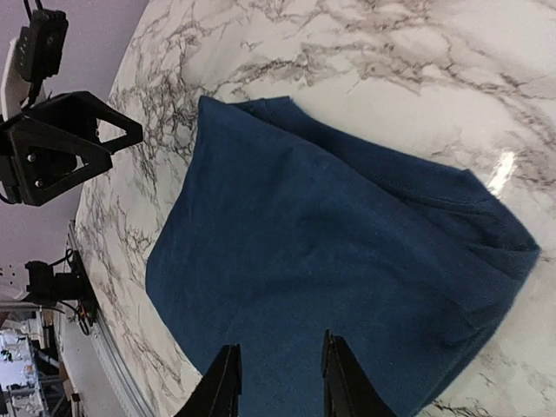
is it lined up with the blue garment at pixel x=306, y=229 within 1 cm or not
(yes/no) No
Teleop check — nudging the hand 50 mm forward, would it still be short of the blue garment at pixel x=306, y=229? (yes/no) Yes
